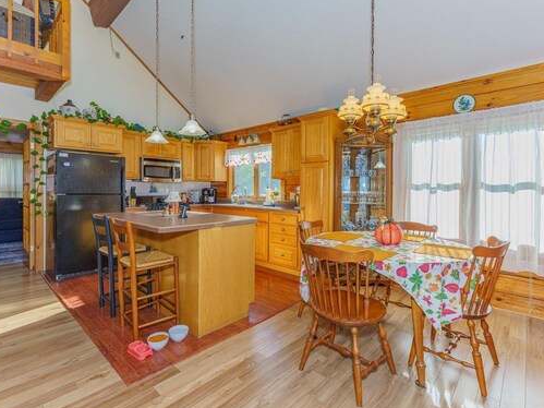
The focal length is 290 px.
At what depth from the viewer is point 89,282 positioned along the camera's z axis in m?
3.76

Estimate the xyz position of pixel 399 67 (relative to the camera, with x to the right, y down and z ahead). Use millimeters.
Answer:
(1487, -1606, 3310)

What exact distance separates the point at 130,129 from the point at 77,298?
279 cm

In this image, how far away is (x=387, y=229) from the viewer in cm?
231

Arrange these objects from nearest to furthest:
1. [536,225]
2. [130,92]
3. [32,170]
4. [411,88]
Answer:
[536,225] < [411,88] < [32,170] < [130,92]

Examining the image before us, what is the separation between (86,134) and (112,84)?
1412 millimetres

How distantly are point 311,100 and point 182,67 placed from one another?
236cm

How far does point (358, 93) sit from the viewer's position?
12.6ft

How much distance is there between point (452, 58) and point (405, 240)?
2.06m

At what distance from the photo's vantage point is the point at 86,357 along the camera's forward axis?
2143 millimetres

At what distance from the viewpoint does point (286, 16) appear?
3243mm

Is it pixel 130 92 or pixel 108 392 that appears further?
pixel 130 92

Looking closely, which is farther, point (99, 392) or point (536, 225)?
point (536, 225)

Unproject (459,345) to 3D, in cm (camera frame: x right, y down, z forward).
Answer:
(152, 114, 241)

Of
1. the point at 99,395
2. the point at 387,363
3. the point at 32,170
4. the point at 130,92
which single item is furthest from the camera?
the point at 130,92

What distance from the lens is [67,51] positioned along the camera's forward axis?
128 inches

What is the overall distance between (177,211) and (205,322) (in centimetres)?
114

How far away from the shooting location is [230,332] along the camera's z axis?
99.4 inches

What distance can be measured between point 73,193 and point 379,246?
3887mm

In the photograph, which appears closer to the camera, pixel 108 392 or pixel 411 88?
pixel 108 392

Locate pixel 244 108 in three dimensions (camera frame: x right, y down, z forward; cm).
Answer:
(-49, -173, 507)

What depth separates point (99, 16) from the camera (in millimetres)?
4313

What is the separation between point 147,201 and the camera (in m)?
5.25
